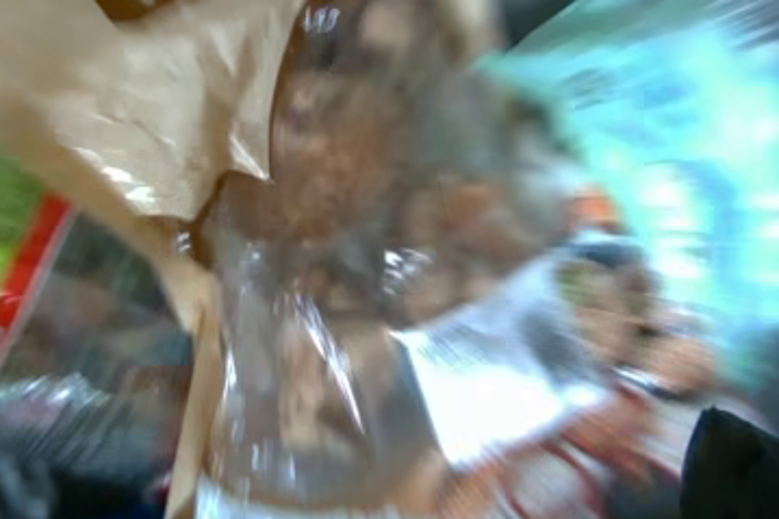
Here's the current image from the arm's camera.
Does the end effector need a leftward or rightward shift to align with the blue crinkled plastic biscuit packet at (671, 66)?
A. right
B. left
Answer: A
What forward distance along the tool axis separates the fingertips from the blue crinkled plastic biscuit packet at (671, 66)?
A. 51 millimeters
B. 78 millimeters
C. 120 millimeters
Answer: C
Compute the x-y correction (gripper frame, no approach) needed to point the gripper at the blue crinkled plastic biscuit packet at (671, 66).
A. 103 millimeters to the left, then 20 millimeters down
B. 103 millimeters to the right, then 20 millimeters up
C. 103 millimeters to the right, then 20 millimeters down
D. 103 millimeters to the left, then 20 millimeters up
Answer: B
